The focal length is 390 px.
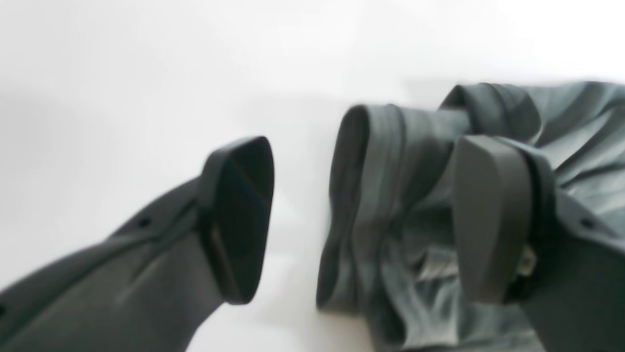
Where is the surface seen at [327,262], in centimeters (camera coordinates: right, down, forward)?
(0.8, 4.2, 19.1)

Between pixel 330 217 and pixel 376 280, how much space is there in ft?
0.132

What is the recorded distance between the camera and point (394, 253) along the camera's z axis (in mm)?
197

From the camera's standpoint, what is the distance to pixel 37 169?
16.8cm

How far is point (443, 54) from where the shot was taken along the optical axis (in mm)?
203

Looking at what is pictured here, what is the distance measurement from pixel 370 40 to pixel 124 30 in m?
0.106

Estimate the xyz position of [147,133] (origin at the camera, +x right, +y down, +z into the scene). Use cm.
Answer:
(-6.7, -1.8, 17.5)

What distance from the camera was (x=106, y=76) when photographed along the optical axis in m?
0.171

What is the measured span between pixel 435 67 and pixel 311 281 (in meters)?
0.127

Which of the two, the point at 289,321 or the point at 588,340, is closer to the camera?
the point at 588,340

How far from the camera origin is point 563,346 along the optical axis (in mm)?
70

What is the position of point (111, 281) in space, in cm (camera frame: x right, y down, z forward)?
(-3.2, 1.7, 6.8)

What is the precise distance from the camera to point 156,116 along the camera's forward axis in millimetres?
175

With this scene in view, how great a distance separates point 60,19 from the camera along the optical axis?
167mm

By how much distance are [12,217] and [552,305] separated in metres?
0.187

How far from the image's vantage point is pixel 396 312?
19.6 centimetres

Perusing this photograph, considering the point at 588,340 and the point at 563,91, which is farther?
the point at 563,91

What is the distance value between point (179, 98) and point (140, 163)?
0.103 ft

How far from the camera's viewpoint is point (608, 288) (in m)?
0.060

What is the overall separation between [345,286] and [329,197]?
4.5 centimetres

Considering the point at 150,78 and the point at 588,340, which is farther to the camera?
the point at 150,78
